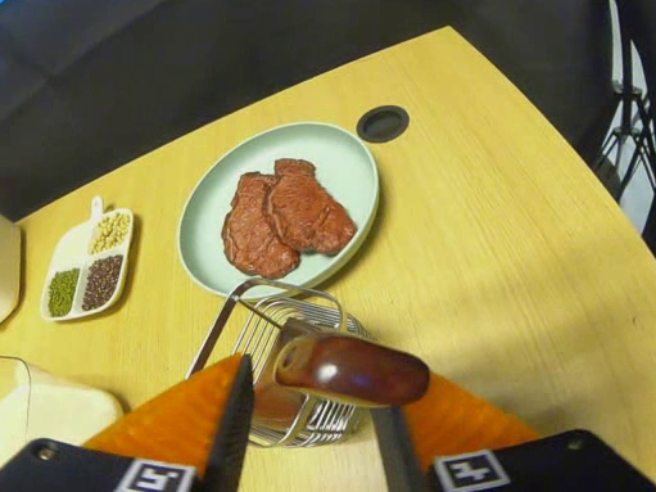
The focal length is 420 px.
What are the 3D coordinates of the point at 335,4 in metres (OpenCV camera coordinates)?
(0.016, -0.377, 0.490)

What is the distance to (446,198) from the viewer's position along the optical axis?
1.070 ft

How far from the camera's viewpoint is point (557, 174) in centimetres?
29.4

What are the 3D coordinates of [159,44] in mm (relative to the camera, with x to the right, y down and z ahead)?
(-239, -318, 492)

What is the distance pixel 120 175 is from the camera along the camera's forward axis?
53.5cm

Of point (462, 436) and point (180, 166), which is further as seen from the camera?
point (180, 166)

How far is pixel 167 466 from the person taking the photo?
0.075 metres

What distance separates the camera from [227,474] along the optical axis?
0.292 feet

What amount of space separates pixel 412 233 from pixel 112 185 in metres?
0.433

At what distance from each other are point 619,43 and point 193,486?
77.1 centimetres

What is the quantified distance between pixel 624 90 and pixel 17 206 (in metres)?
1.167

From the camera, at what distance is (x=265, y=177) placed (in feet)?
1.298

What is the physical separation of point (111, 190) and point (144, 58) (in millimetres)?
225

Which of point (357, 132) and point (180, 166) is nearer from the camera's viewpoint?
point (357, 132)

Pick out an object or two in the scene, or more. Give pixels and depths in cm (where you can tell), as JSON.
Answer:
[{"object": "wooden spoon", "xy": [352, 368], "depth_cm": 9.6}, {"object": "chopstick holder", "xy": [298, 344]}]

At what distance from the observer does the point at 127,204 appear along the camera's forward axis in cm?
48.8

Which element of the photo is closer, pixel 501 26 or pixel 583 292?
pixel 583 292

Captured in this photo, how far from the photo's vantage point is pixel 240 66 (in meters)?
0.548
